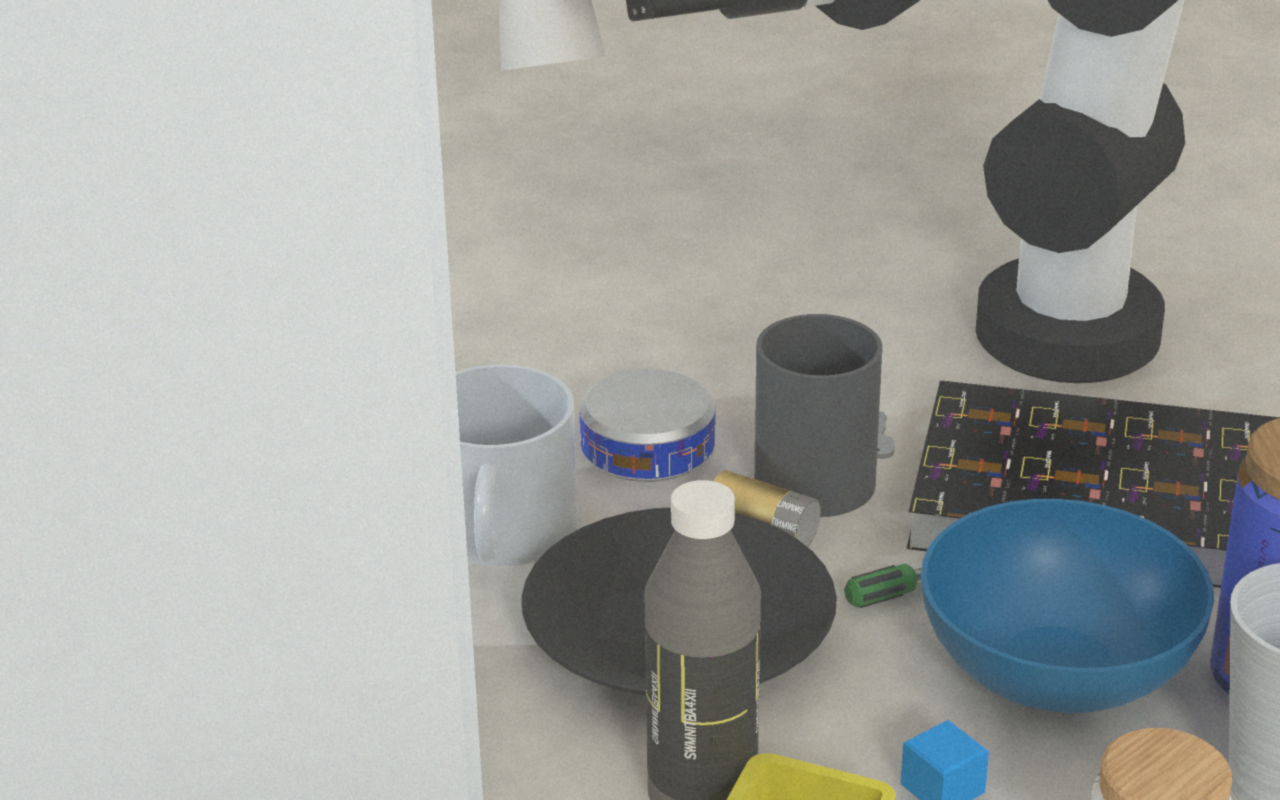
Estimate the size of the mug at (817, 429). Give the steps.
Real size ≈ 11.3 cm
Opposite edges: (816, 498), (820, 314)
Size in pixels = √((820 - 816)² + (498 - 314)²) = 184 px
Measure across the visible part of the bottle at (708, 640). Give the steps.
Real size ≈ 5.5 cm
Opposite edges: (645, 640), (759, 640)
Size in pixels = 759 - 645 = 114 px
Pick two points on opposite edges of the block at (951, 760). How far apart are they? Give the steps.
Real size ≈ 4.3 cm
Opposite edges: (902, 758), (987, 763)
Size in pixels = √((987 - 902)² + (763 - 758)²) = 85 px
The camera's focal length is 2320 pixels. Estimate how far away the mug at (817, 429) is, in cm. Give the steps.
Distance = focal length × real size / size in pixels = 2320 × 11.3 / 184 = 142.5 cm
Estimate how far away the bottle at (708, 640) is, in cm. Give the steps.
Distance = focal length × real size / size in pixels = 2320 × 5.5 / 114 = 111.9 cm
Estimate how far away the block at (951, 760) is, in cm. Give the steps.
Distance = focal length × real size / size in pixels = 2320 × 4.3 / 85 = 117.4 cm
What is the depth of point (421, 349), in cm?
101.2
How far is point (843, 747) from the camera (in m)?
1.223
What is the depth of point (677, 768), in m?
1.156
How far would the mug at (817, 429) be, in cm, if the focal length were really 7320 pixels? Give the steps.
Distance = focal length × real size / size in pixels = 7320 × 11.3 / 184 = 449.5 cm
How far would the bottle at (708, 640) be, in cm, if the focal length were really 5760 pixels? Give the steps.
Distance = focal length × real size / size in pixels = 5760 × 5.5 / 114 = 277.9 cm
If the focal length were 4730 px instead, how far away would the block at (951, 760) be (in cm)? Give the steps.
Distance = focal length × real size / size in pixels = 4730 × 4.3 / 85 = 239.3 cm
